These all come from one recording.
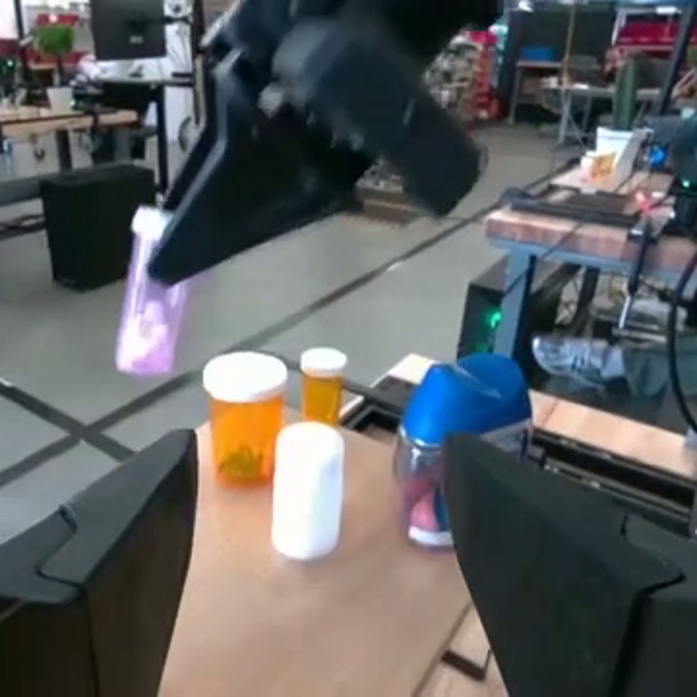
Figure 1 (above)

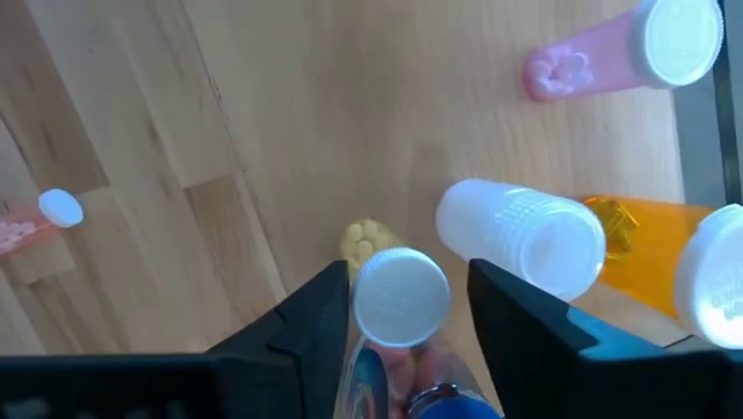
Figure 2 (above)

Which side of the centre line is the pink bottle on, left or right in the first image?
left
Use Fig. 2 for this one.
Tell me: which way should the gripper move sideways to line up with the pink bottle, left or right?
left
